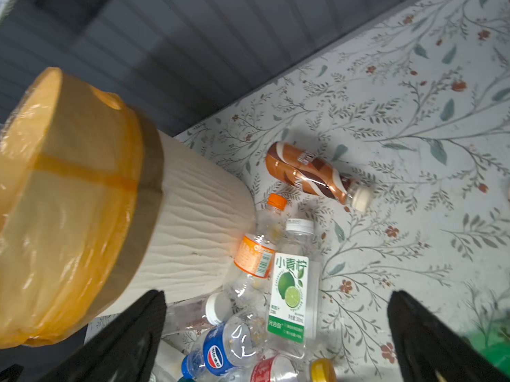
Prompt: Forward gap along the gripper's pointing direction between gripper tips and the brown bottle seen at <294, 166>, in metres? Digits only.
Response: 0.244

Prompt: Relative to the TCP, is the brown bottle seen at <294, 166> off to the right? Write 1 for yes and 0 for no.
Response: 1

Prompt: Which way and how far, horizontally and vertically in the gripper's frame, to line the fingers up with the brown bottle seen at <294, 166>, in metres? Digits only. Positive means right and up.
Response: (0.029, -0.057)

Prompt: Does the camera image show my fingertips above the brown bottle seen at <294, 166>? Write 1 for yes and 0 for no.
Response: 0

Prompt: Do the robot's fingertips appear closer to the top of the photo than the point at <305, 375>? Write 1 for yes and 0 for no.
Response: 1

